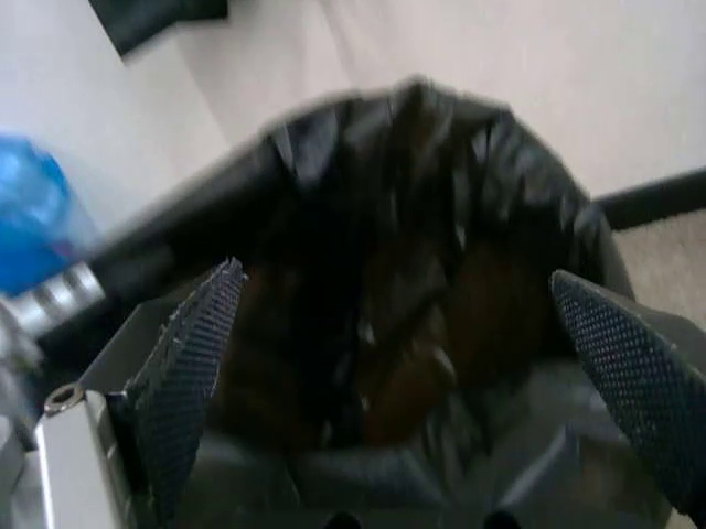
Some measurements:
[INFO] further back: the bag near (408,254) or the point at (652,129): The point at (652,129)
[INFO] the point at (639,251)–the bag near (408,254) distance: 40.6 cm
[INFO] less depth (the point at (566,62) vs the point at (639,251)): The point at (566,62)
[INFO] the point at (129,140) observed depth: 54.1 cm
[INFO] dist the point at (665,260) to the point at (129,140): 77.8 cm
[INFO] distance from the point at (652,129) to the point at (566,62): 14.5 cm
